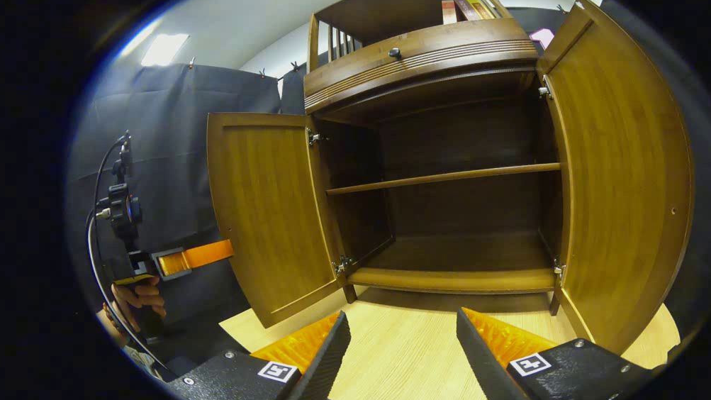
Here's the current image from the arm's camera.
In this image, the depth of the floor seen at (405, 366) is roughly 0.334 meters.
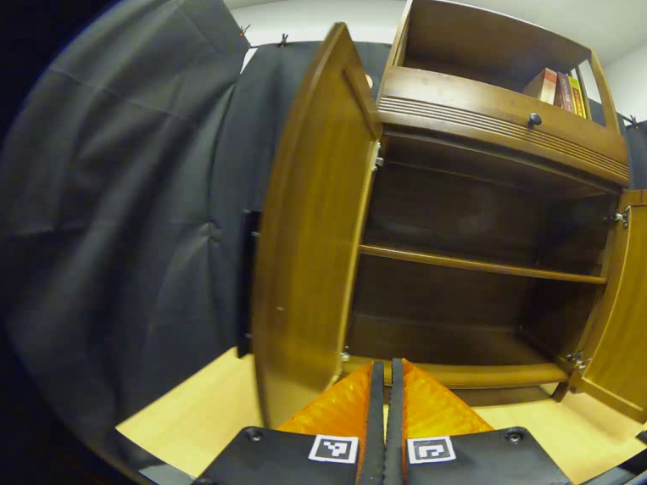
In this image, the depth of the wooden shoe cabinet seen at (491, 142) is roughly 0.369 meters.
